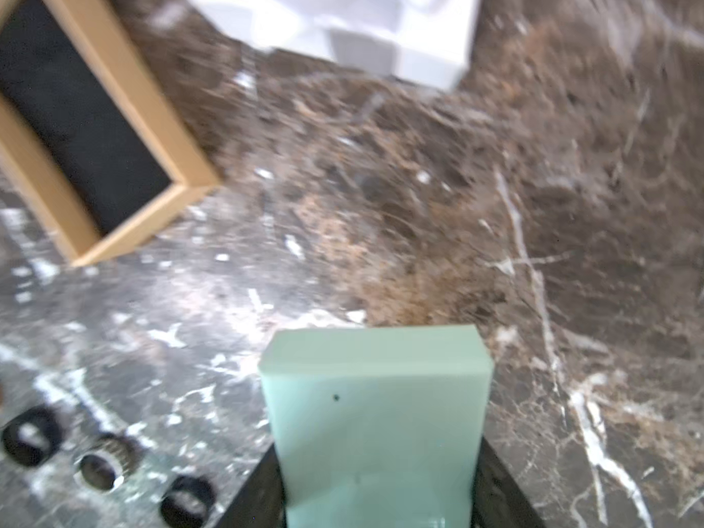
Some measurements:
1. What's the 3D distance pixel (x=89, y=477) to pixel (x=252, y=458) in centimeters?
7.5 centimeters
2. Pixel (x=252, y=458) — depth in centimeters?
16.2 centimeters
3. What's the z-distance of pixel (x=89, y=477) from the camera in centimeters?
16.8 centimeters
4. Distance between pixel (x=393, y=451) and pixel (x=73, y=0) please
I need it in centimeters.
15.7 centimeters
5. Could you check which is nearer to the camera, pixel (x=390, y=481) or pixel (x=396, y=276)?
Pixel (x=390, y=481)
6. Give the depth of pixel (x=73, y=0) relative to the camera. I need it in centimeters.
11.4 centimeters
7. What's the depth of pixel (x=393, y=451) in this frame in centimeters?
7.4 centimeters
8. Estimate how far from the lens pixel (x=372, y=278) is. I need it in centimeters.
13.8 centimeters
